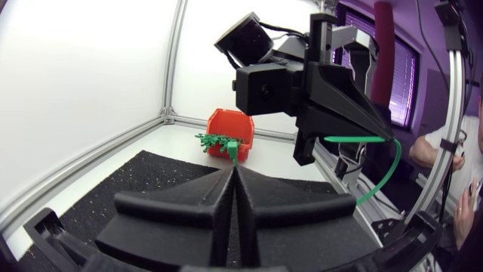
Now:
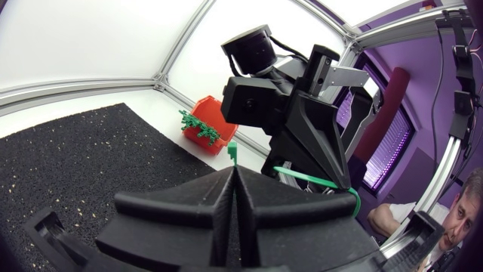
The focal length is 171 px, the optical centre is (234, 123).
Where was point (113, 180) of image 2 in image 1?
hidden
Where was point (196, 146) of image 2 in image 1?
[224, 160]
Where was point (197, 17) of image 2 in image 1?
[173, 43]
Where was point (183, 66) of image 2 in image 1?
[181, 92]
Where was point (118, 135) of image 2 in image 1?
[150, 181]
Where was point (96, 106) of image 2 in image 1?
[120, 164]
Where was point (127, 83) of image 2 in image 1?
[138, 131]
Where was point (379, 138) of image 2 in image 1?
[390, 76]
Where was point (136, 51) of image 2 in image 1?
[133, 99]
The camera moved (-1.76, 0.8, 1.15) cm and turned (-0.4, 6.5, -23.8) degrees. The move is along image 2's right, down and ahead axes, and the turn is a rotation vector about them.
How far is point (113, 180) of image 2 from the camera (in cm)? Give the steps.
Match in image 1: hidden, so can't triangulate
Depth by eye ~ 21.3 cm
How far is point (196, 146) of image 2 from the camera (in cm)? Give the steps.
Match in image 1: (224, 160)
Lens distortion: small
With the camera's turn undone = (224, 160) rotated by (0.4, -6.5, 23.8) degrees = (191, 148)
Shift in x = 191 - 196 = -5 px, too small to triangulate
Depth by eye ~ 51.9 cm
